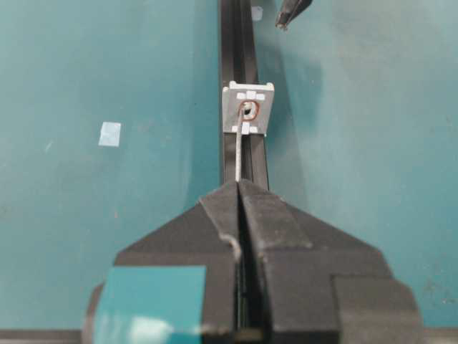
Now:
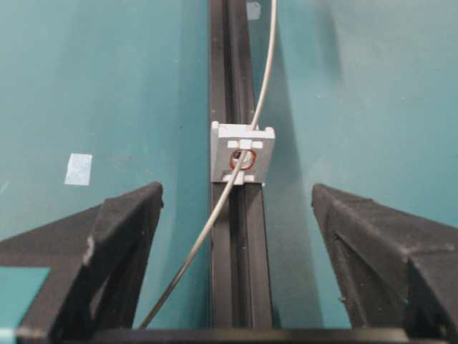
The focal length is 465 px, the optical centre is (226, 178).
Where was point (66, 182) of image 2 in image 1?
[100, 143]
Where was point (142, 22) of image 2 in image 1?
[160, 21]
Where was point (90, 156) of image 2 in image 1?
[119, 124]
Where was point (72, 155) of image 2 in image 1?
[104, 123]
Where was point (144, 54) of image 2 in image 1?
[163, 46]
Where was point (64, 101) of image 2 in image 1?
[96, 82]
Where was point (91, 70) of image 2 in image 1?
[119, 58]
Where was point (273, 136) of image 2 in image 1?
[272, 89]
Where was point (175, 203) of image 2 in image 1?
[191, 161]
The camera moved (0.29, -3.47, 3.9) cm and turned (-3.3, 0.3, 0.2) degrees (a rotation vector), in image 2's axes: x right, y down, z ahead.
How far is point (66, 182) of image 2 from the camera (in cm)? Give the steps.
Match in image 1: (100, 143)
Lens distortion: small
Corrected for the turn = (100, 143) rotated by (3.3, -0.3, -0.2) degrees = (96, 116)
Shift in y = 116 - 182 = -66 px
Pixels from centre = 116 - 178 = -62 px
Depth = (focal length × move down - pixels from centre × move ahead) / shift = (465 × (-3.47) - (-62) × 3.9) / (-66) = (-1613.55 - (-241.8)) / (-66) = -1371.75 / (-66) = 20.8 cm
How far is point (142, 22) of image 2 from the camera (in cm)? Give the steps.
Match in image 1: (160, 21)
Lens distortion: small
Corrected for the turn = (160, 21) rotated by (3.3, -0.3, -0.2) degrees = (155, -9)
Shift in y = -9 - 22 = -31 px
Pixels from centre = -9 - 178 = -187 px
Depth = (focal length × move down - pixels from centre × move ahead) / shift = (465 × (-3.47) - (-187) × 3.9) / (-31) = (-1613.55 - (-729.3)) / (-31) = -884.25 / (-31) = 28.5 cm
